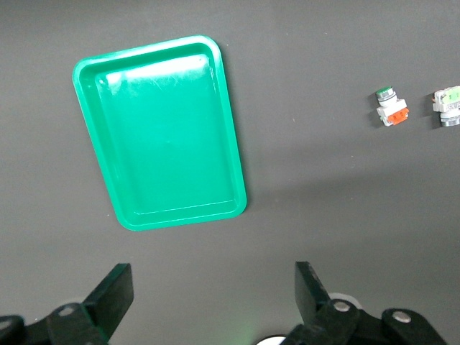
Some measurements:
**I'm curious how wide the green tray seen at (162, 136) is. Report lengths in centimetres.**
Just about 26.5 centimetres.

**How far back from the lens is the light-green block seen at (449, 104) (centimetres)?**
I'd say 46.3 centimetres.

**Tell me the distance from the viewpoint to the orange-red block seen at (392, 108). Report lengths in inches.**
That's 18.6 inches.

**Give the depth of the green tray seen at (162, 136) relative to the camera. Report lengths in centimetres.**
53.5 centimetres, roughly.

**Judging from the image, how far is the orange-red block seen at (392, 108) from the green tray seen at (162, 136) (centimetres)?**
I get 41.4 centimetres.

